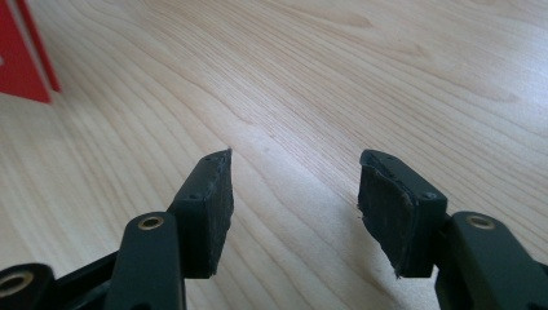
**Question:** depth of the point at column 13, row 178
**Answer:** approximately 148 mm

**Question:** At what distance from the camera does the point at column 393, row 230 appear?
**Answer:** approximately 76 mm

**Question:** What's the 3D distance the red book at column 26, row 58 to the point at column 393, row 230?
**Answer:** approximately 172 mm

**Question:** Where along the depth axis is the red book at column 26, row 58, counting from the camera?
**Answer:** approximately 132 mm

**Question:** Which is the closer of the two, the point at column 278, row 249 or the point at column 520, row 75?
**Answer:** the point at column 278, row 249

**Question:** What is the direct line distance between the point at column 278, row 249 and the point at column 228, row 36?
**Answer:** approximately 133 mm

